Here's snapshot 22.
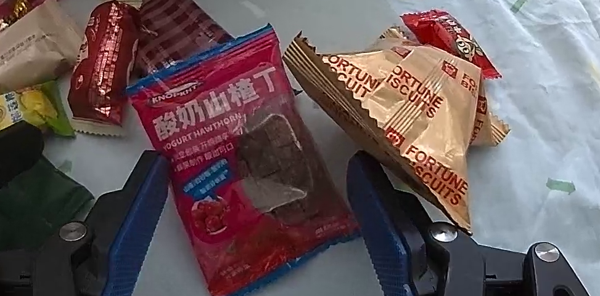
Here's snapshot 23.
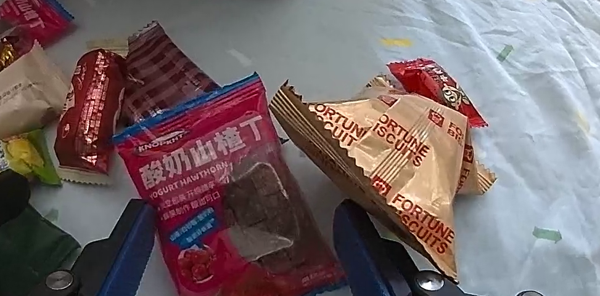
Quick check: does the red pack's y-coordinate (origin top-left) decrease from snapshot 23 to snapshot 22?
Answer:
yes
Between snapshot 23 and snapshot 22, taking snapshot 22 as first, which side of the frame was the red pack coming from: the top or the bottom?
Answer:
the top
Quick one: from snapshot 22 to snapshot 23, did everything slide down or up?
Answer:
down
